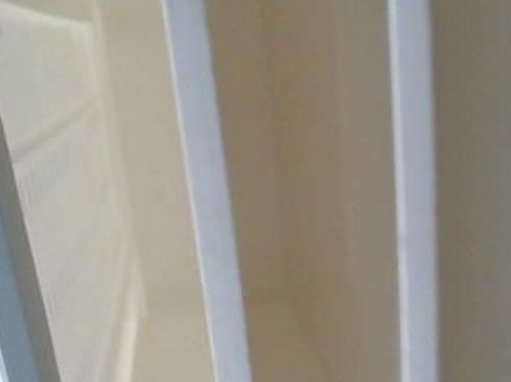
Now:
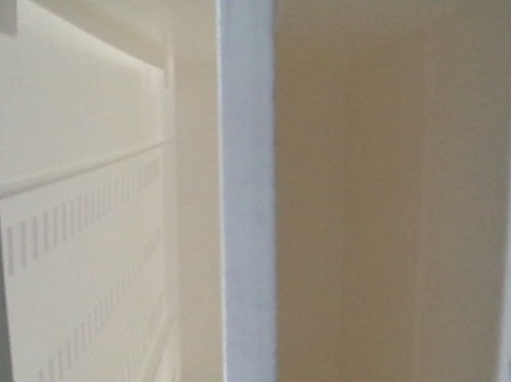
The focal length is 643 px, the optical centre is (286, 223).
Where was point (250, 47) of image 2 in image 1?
[192, 36]
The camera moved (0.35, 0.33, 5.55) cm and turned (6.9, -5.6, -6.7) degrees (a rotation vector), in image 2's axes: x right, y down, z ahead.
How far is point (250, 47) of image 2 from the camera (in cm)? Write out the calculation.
In image 1: (192, 36)
Lens distortion: small
Without the rotation = (192, 36) rotated by (-6.9, 5.6, 6.7) degrees = (274, 113)
Disparity in y = 113 − 47 = 66 px
Pixels from centre = 113 − 223 = -110 px
Depth = (focal length × move down − pixels from centre × move ahead) ÷ disparity = (643 × 0.33 − (-110) × 5.55) ÷ 66 = (212.19 − (-610.5)) ÷ 66 = 822.69 ÷ 66 = 12.5 cm
